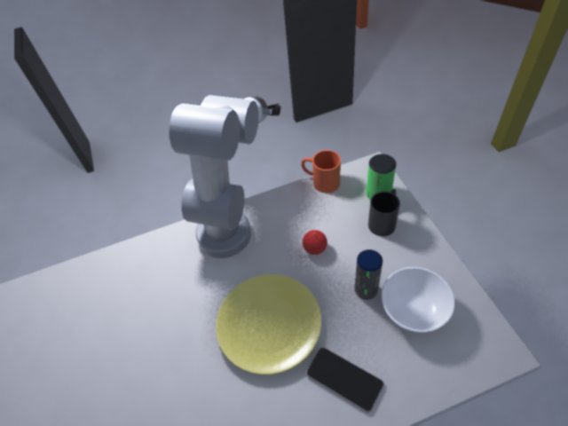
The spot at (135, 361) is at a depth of 97.2cm.
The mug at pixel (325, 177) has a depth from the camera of 115.8cm.
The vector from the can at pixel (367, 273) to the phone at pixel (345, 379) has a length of 21.5cm.
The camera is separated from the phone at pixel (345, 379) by 90.3cm.
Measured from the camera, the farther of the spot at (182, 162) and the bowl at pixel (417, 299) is the spot at (182, 162).
